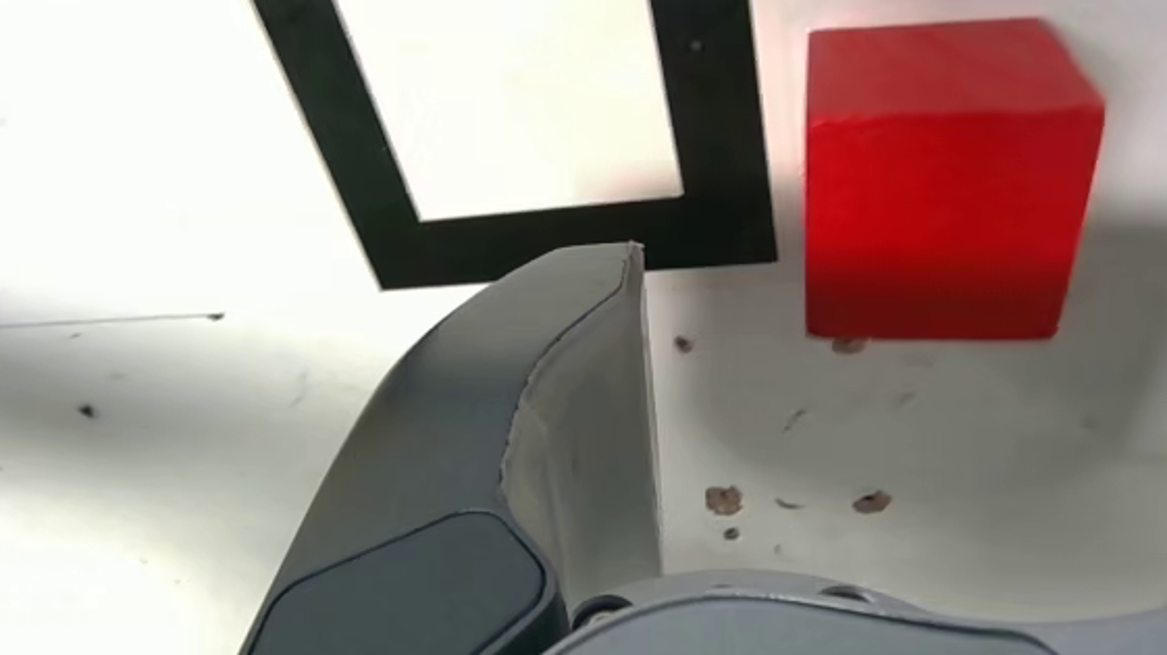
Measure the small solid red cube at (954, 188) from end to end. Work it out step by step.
Actual size ≈ 5.3 cm
Edges: (954, 23), (954, 337)
Size in the image = 337 - 23 = 314 px
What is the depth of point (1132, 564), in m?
0.213
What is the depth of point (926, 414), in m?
0.195
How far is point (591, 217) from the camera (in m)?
0.178
